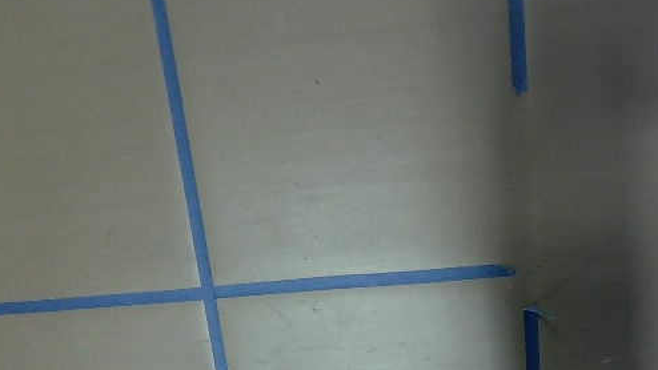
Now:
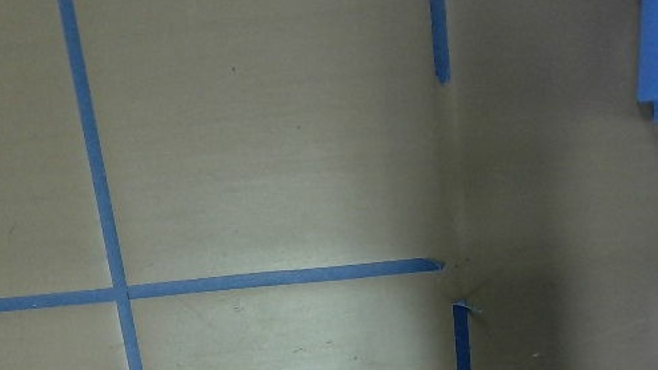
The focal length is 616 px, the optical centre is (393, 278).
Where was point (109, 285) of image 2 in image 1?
[198, 285]
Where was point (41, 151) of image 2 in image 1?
[138, 159]
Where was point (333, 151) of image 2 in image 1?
[411, 160]
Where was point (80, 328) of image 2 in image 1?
[170, 324]
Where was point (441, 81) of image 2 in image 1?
[518, 92]
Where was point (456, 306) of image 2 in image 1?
[526, 312]
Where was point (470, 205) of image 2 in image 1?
[544, 213]
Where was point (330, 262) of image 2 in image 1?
[405, 267]
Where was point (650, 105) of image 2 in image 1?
out of view
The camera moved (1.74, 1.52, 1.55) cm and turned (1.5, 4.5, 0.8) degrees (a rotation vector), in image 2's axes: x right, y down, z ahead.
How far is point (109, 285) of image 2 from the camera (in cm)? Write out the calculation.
Match in image 1: (198, 285)
Lens distortion: small
Corrected for the turn = (198, 285) rotated by (-1.5, -4.5, -0.8) degrees = (143, 305)
Shift in x = 143 - 109 = 34 px
Pixels from centre = 143 - 393 = -250 px
Depth = (focal length * move right - pixels from centre * move ahead) / shift = (616 * 1.74 - (-250) * 1.55) / 34 = (1071.84 - (-387.5)) / 34 = 1459.34 / 34 = 42.9 cm
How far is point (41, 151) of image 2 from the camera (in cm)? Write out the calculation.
Match in image 1: (138, 159)
Lens distortion: small
Corrected for the turn = (138, 159) rotated by (-1.5, -4.5, -0.8) degrees = (79, 176)
Shift in x = 79 - 41 = 38 px
Pixels from centre = 79 - 393 = -314 px
Depth = (focal length * move right - pixels from centre * move ahead) / shift = (616 * 1.74 - (-314) * 1.55) / 38 = (1071.84 - (-486.7)) / 38 = 1558.54 / 38 = 41.0 cm
